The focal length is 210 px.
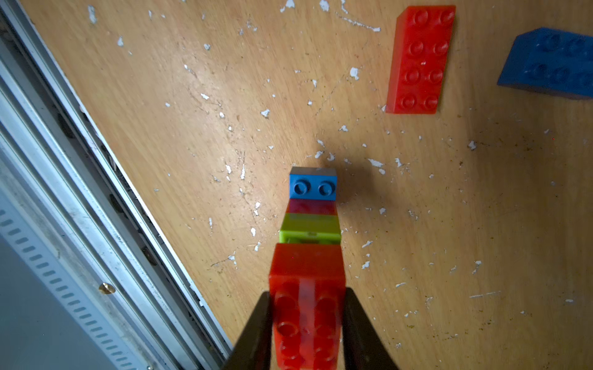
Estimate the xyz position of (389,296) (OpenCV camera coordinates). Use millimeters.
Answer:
(100, 119, 233)

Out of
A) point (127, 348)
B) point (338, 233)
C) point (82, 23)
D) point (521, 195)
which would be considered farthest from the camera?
point (127, 348)

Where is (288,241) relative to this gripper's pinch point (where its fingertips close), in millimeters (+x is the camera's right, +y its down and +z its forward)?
(-7, -23, 11)

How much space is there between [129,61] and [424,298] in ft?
1.18

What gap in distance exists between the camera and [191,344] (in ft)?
0.93

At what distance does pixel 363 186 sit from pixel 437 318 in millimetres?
180

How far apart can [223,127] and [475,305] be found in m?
0.32

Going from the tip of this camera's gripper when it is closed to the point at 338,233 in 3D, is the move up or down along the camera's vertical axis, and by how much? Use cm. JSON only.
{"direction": "up", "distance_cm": 2.7}

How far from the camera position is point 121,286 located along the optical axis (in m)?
0.25

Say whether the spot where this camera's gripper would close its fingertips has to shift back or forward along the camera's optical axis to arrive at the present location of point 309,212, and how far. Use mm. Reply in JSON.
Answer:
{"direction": "forward", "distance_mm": 28}

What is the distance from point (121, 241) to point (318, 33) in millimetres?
281

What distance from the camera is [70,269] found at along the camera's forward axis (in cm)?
24.4

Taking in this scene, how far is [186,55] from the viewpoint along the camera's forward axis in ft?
0.55

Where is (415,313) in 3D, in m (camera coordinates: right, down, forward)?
(0.132, 0.140, 0.238)

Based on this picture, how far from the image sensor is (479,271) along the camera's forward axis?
0.22m

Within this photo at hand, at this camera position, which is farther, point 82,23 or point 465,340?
point 465,340

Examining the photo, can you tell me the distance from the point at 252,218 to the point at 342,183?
0.315 ft

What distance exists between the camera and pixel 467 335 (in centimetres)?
24.5

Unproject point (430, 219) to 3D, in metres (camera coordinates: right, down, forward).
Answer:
(0.125, 0.033, 0.201)

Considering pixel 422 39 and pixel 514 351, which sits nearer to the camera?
pixel 422 39

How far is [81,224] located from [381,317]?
1.154 ft

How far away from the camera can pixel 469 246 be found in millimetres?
208

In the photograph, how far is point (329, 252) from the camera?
91mm

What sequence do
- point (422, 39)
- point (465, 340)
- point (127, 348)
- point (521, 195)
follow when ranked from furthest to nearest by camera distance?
point (127, 348)
point (465, 340)
point (521, 195)
point (422, 39)

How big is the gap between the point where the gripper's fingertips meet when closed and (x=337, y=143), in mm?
126

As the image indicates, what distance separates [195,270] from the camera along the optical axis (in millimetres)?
240

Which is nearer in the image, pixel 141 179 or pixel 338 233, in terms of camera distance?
pixel 338 233
